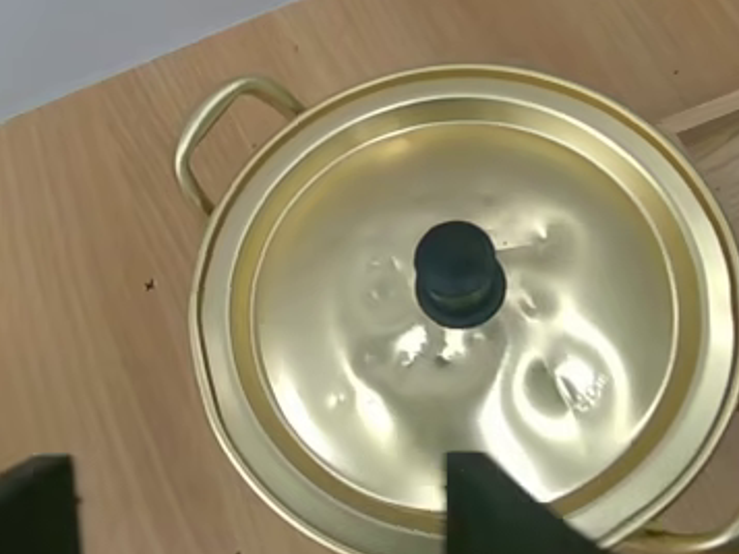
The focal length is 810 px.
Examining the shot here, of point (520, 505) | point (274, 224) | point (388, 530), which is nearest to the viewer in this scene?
point (520, 505)

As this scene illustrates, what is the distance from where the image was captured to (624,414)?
234 mm

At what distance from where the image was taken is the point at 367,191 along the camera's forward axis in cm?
26.8

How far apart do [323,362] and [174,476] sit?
107 millimetres

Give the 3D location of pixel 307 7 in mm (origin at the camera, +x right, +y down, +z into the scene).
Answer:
(-31, -133, 396)

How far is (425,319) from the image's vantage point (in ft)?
0.80

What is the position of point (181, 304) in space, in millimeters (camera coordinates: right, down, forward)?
(-81, 12, 343)

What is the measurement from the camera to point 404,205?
0.26 metres

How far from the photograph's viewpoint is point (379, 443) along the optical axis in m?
0.24

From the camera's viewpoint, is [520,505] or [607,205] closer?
[520,505]

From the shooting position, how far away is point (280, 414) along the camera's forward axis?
0.24 metres

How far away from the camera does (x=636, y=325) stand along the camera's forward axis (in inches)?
9.54

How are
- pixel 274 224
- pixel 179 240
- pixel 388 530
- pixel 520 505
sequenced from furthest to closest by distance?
pixel 179 240 → pixel 274 224 → pixel 388 530 → pixel 520 505

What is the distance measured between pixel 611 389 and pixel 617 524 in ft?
0.13

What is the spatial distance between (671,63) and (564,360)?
0.19 m

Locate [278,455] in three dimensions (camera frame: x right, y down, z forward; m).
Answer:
(-0.027, 0.053, 0.238)

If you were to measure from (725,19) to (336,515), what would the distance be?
283 mm

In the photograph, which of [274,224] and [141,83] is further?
[141,83]

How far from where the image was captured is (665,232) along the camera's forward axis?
25.3cm

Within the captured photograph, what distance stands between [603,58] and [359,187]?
0.16m

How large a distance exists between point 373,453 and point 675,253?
0.365ft

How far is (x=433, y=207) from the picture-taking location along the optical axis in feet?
0.86
